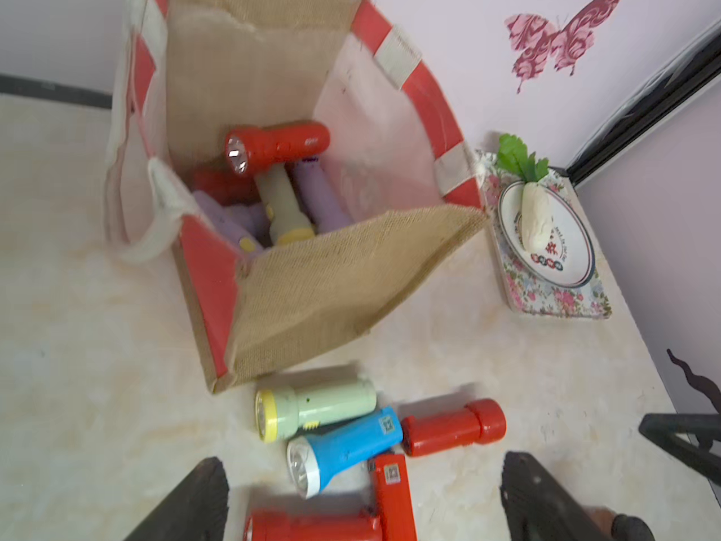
I'd like the distance from the camera to the red flashlight near (278, 145). Give it in m. Answer in a sentence.
The camera's distance to the red flashlight near (278, 145) comes out to 0.395 metres.
What's farther from the viewpoint: the tan burlap tote bag near (343, 289) or pixel (303, 410)? Use a full sentence.
Of the tan burlap tote bag near (343, 289) and pixel (303, 410), the more distant from the viewpoint is pixel (303, 410).
Estimate depth: pixel (263, 175). Give it in m. Tell me briefly.
Along the camera's viewing axis, pixel (263, 175) is 0.419 metres out.
Which object has the greater depth, pixel (659, 300) or pixel (80, 128)? Use a full sentence.
Given pixel (659, 300) and pixel (80, 128), the farther one from the lens is pixel (659, 300).
Checking: how far is pixel (559, 101) from my camera right now (m)? Use a full sentence.
The estimated depth of pixel (559, 101) from the camera is 0.697 metres.
Which is closer: pixel (630, 275), pixel (28, 346)? Use a full sentence.
Of pixel (630, 275) and pixel (28, 346), the lower depth value goes to pixel (28, 346).
need distance the tan burlap tote bag near (343, 289) to pixel (263, 175)
Give it in m. Use a full sentence.
The distance separating the tan burlap tote bag near (343, 289) and pixel (263, 175) is roughly 0.200 metres.
